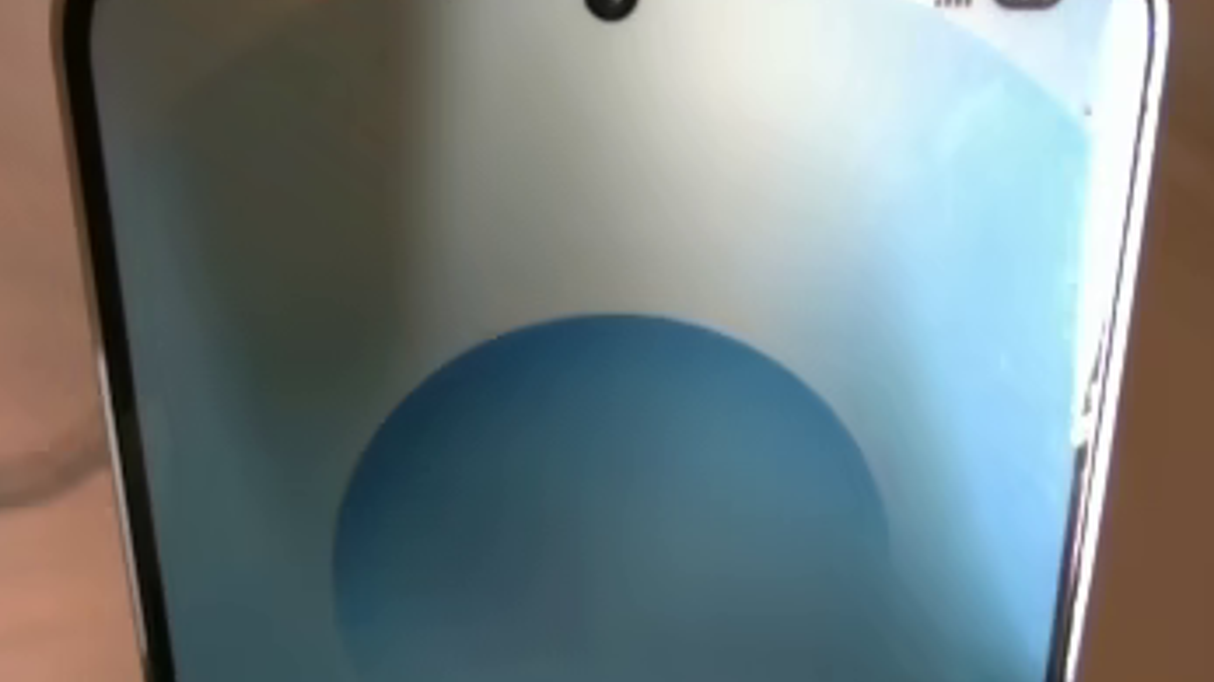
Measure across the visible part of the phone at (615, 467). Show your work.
Physical span ≈ 7.0 cm
Opposite edges: (119, 471), (1102, 465)
Span in pixels = √((1102 - 119)² + (471 - 465)²) = 983 px
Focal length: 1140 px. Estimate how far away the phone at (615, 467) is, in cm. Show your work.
Depth = focal length × physical span / span in pixels = 1140 × 7.0 / 983 = 8.1 cm
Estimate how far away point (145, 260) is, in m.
0.077
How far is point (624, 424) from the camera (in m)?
0.081
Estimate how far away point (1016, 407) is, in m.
0.080
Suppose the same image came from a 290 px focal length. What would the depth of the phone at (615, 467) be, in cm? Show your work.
Depth = focal length × physical span / span in pixels = 290 × 7.0 / 983 = 2.1 cm
